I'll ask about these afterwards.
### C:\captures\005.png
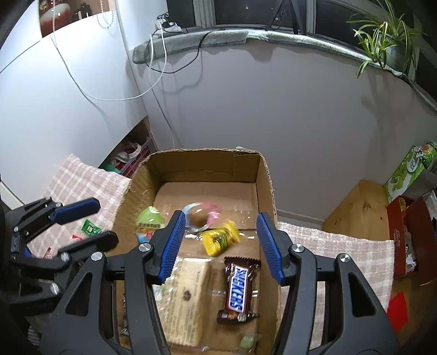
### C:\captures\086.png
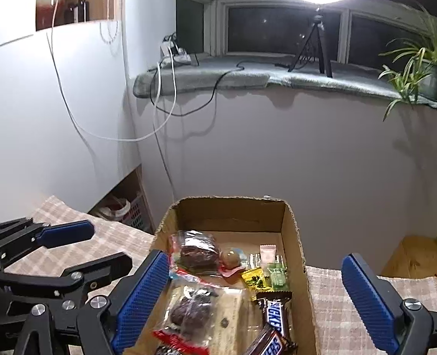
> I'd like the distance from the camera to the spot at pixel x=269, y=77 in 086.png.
~0.524 metres
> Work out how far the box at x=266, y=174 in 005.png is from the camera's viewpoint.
~0.188 metres
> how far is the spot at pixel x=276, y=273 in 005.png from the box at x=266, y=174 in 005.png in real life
~0.131 metres
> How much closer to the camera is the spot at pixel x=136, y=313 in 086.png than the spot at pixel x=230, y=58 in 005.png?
0.316 metres
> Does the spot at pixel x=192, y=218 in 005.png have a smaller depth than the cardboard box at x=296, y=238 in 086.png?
yes
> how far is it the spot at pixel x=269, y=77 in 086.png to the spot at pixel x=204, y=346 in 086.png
~0.541 metres
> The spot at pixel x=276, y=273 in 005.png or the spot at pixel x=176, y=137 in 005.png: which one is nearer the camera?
the spot at pixel x=276, y=273 in 005.png
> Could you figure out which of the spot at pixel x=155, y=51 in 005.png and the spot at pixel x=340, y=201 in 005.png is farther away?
the spot at pixel x=340, y=201 in 005.png
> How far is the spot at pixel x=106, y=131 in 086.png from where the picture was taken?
~0.656 metres
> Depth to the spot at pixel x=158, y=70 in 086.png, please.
~0.637 metres
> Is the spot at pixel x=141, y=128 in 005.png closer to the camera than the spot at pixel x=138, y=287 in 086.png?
no
